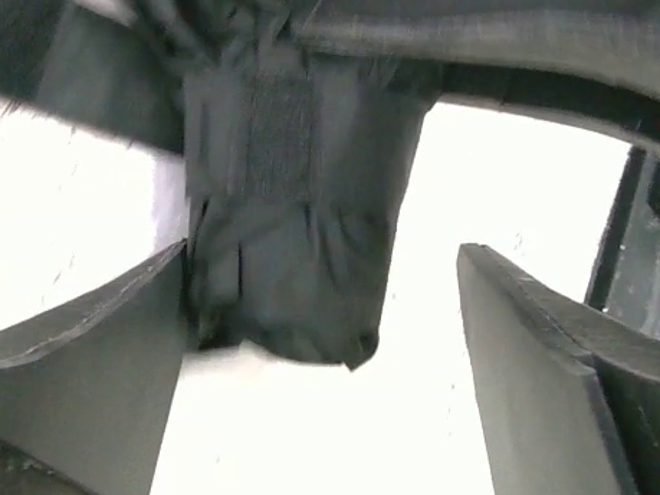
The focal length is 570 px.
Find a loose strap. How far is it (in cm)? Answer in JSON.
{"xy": [23, 38], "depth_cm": 13.1}
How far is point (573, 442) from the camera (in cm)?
7.9
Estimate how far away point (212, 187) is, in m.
0.134
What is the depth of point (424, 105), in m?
0.149
